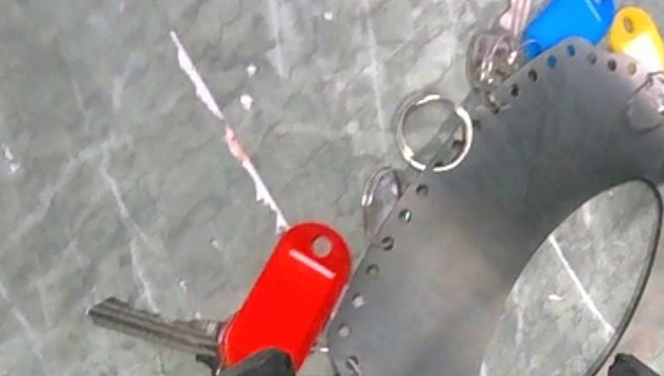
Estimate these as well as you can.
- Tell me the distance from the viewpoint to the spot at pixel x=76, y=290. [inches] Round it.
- 8 in
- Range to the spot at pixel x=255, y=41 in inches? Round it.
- 9 in
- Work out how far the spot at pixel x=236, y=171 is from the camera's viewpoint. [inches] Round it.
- 9 in
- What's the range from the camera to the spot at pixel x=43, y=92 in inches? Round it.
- 8 in
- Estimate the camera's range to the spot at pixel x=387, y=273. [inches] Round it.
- 9 in
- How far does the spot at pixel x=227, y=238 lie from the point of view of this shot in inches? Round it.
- 8 in
